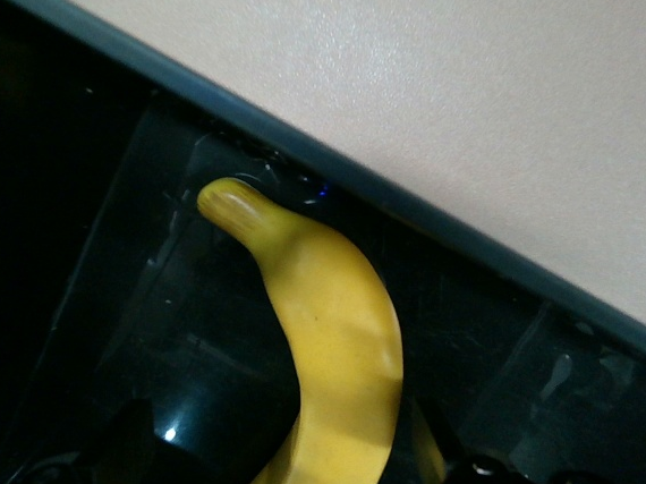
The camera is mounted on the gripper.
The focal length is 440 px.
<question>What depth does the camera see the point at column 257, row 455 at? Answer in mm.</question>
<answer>186 millimetres</answer>
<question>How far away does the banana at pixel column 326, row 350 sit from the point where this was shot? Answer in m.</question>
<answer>0.135 metres</answer>
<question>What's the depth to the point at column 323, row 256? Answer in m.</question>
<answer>0.132 metres</answer>
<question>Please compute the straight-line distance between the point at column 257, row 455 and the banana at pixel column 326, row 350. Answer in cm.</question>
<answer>8.2 centimetres</answer>
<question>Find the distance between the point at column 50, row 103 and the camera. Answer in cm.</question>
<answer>15.4 centimetres</answer>
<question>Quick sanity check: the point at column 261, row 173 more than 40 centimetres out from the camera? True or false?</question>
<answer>False</answer>
